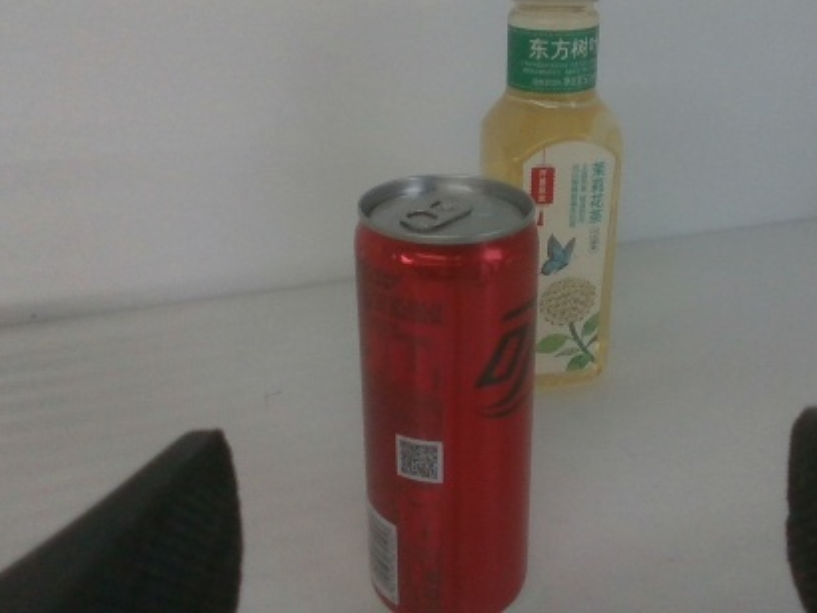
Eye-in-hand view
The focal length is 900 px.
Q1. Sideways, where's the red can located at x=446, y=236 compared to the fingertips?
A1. Left by 1.6 cm

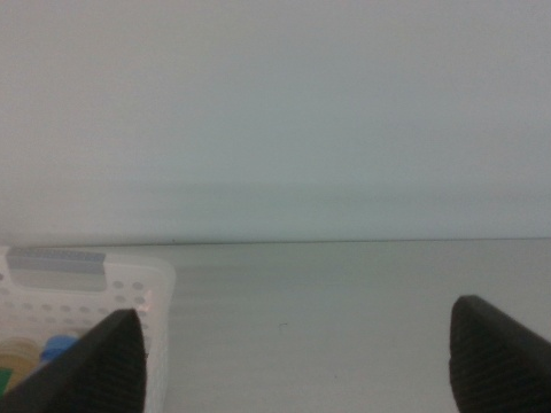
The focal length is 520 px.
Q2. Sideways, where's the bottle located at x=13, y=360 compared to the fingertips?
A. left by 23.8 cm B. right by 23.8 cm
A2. A

